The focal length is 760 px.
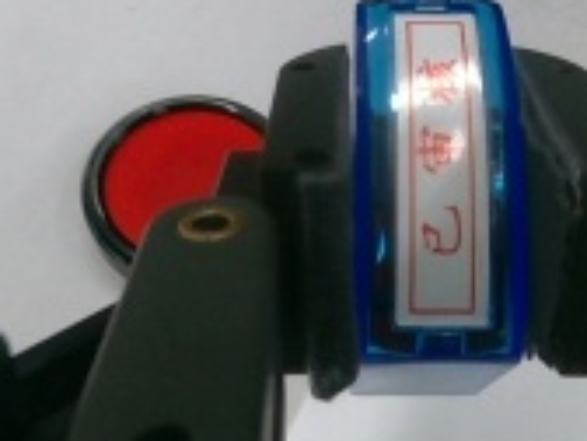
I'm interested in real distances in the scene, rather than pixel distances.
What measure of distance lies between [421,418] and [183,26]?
16.8cm

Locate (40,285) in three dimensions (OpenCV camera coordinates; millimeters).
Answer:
(-76, 19, 240)

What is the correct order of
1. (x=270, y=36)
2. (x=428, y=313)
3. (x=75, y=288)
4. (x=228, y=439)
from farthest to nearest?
(x=270, y=36) → (x=75, y=288) → (x=428, y=313) → (x=228, y=439)

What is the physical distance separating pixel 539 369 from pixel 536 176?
0.163 metres

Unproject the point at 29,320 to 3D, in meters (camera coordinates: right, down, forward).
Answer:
(-0.077, 0.029, 0.235)

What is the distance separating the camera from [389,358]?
92 mm

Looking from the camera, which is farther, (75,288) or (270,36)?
(270,36)

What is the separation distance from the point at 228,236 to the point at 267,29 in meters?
0.228

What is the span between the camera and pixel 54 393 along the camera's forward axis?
0.075 m

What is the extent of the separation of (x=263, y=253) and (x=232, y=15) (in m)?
0.236

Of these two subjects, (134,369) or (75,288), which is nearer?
(134,369)

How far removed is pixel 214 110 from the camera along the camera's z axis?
0.259 m

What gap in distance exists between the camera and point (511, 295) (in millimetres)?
89

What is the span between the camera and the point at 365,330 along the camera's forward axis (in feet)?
0.299

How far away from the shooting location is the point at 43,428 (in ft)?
0.233

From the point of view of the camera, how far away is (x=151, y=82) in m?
0.278

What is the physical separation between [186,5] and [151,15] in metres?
0.014

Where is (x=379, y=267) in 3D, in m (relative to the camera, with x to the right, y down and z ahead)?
(0.010, 0.005, 0.088)

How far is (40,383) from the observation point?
7.4 centimetres

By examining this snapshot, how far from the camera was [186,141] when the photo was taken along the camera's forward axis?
0.831 feet

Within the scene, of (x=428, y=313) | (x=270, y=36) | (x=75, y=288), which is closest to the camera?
(x=428, y=313)

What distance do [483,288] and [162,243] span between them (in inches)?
1.47

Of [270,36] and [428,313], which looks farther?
[270,36]
